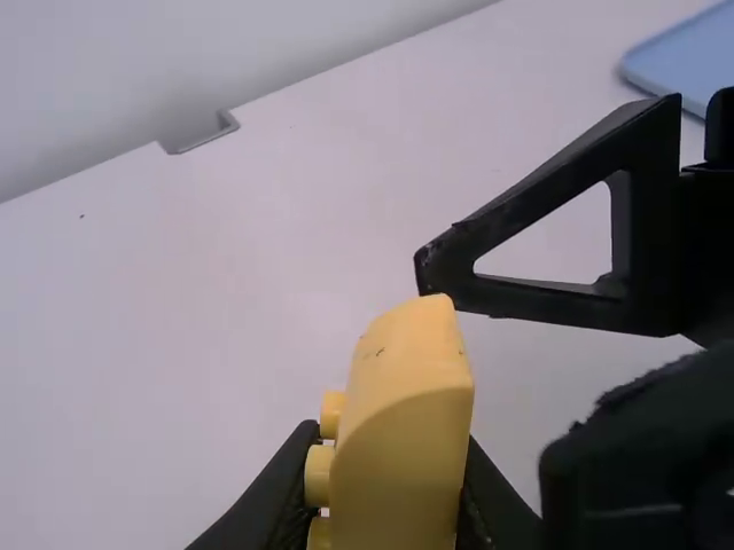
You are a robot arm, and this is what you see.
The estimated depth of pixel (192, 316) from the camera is 27.6 centimetres.
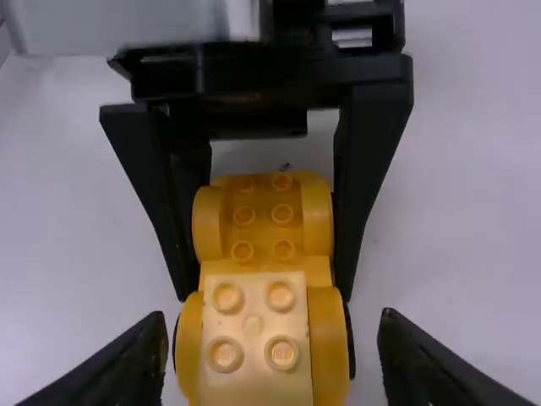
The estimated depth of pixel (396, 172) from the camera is 17.2 centimetres.
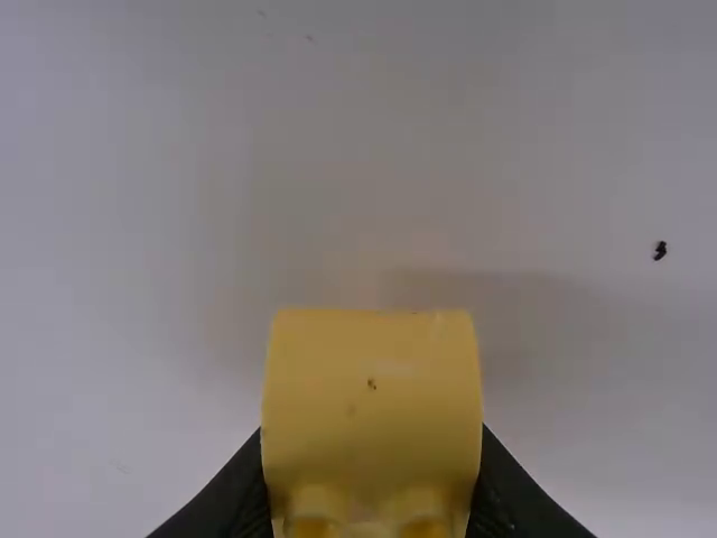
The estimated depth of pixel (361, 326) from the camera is 7.3 centimetres.
